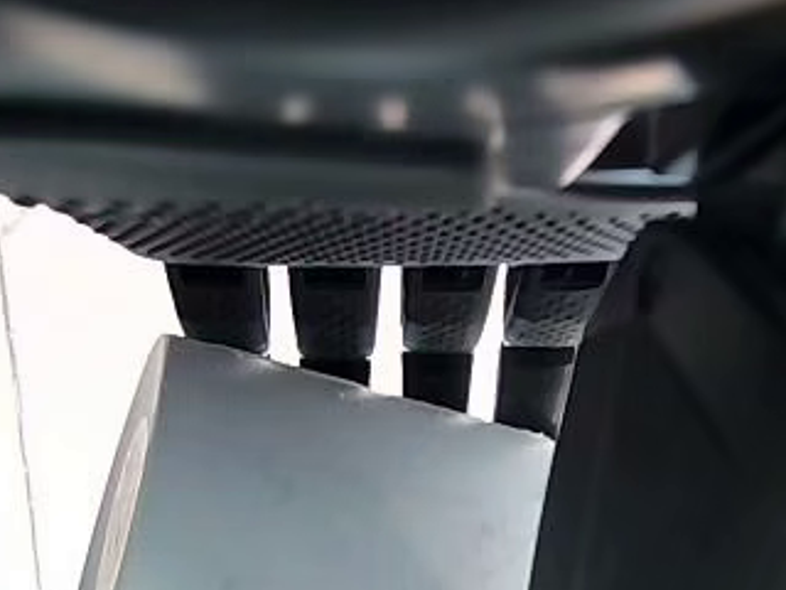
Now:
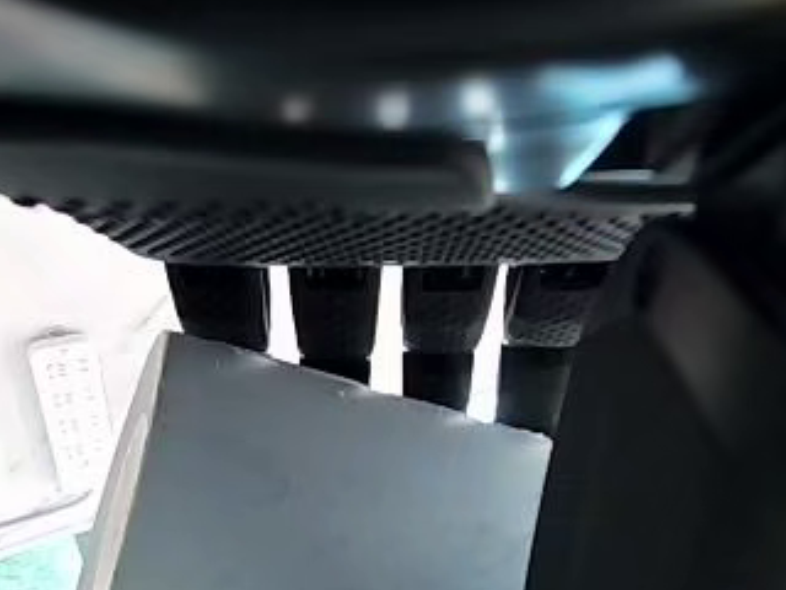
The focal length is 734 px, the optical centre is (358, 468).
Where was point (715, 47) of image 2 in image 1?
on the gripper
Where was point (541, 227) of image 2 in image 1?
on the gripper
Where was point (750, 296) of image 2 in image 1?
on the gripper
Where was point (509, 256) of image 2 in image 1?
on the gripper
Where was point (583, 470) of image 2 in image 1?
on the gripper
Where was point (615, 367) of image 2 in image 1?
on the gripper
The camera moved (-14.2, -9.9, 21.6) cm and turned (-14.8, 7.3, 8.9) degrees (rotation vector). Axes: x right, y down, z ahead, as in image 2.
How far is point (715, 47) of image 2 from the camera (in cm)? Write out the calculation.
Match in image 1: it moves with the camera, so can't triangulate
Estimated depth ≈ 4.7 cm
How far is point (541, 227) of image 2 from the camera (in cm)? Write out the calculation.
Match in image 1: it moves with the camera, so can't triangulate
Estimated depth ≈ 6.7 cm
